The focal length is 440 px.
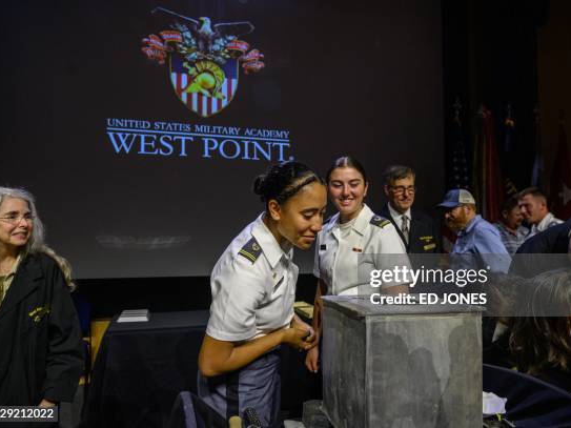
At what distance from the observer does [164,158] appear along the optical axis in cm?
361

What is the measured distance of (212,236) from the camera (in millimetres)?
3723

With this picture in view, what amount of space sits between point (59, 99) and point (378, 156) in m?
2.80

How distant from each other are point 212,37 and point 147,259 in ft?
6.40

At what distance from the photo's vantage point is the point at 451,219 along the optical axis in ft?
11.1

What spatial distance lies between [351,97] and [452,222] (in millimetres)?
1574

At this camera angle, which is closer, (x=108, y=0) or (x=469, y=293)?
(x=469, y=293)

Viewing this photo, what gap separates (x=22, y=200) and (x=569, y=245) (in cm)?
245

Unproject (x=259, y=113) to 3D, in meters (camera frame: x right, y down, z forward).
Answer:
(-0.23, -0.90, 3.87)

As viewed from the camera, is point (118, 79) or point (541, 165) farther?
point (541, 165)

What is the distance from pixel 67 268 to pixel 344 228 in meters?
1.20

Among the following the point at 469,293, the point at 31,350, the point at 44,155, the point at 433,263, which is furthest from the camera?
the point at 44,155

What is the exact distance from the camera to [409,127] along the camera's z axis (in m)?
4.37

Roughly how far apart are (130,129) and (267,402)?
2853 millimetres

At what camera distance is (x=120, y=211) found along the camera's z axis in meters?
3.52

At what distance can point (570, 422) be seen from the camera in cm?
91

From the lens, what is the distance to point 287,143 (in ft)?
13.0

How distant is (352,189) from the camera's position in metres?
1.85

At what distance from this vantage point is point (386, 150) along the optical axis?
4278 mm

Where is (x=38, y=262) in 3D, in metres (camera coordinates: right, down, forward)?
(-1.00, 0.20, 1.80)

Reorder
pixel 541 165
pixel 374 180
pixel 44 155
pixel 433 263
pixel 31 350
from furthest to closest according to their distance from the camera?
pixel 541 165 > pixel 374 180 > pixel 44 155 > pixel 433 263 > pixel 31 350

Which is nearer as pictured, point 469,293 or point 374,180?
point 469,293

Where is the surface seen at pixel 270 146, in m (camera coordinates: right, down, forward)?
(-0.13, -0.60, 3.90)
